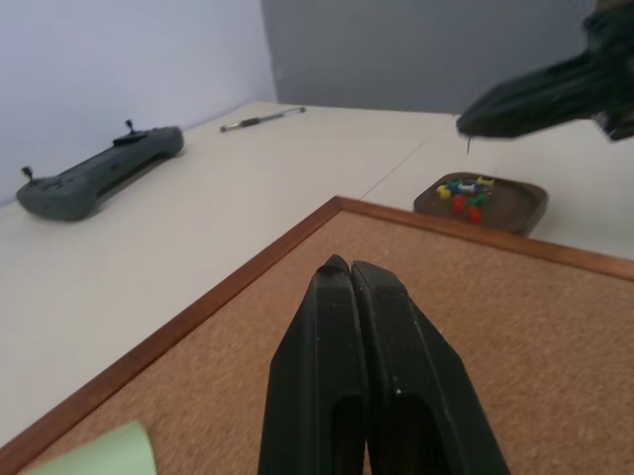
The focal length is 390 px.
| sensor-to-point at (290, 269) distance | 26.9 cm. |
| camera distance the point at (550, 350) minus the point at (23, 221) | -24.3 cm. |
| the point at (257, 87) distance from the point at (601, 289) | 69.9 cm. |
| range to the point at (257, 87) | 76.5 cm. |
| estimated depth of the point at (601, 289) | 21.5 cm. |
